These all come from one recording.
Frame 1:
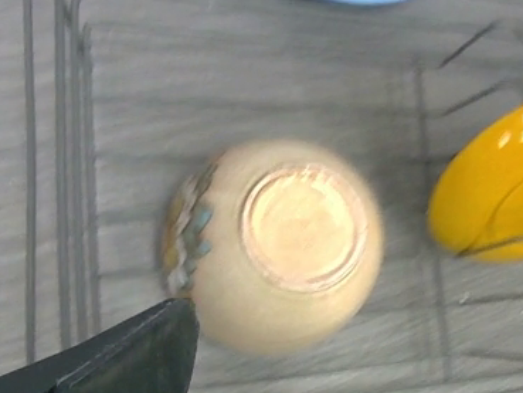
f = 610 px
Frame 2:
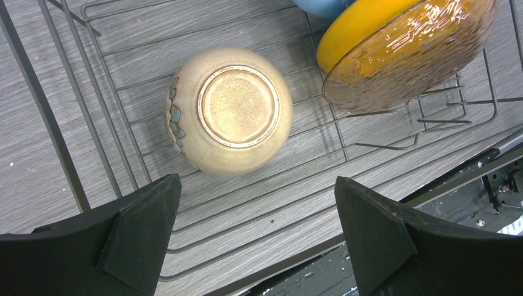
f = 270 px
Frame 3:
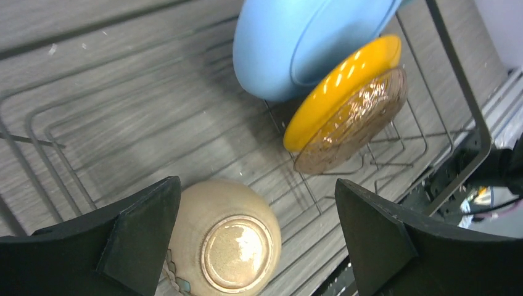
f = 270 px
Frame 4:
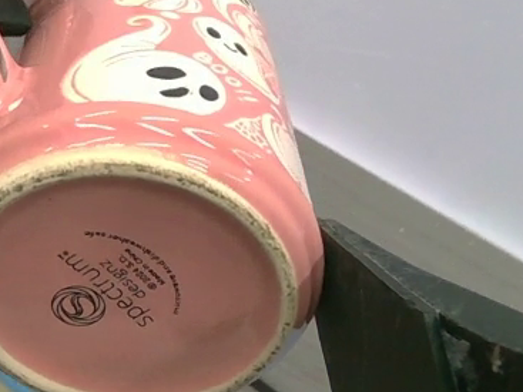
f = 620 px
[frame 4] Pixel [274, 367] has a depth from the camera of forty-five centimetres.
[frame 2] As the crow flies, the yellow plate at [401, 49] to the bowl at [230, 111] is thirteen centimetres.
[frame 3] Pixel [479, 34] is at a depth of fifty-two centimetres.
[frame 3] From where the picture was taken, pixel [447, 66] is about forty-seven centimetres away.
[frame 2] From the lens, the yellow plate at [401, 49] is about nineteen centimetres away.
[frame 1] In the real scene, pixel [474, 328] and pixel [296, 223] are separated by seventeen centimetres, point to point.
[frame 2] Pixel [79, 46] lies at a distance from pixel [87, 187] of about twelve centimetres.
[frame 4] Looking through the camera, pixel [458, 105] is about sixty-three centimetres away.
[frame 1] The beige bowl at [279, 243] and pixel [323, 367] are eleven centimetres apart.
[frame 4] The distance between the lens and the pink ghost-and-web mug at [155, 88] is twelve centimetres.
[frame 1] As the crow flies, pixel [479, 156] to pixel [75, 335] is twenty-two centimetres.
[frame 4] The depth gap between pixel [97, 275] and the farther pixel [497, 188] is fifty-five centimetres.
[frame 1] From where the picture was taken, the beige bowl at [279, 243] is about twenty-eight centimetres away.
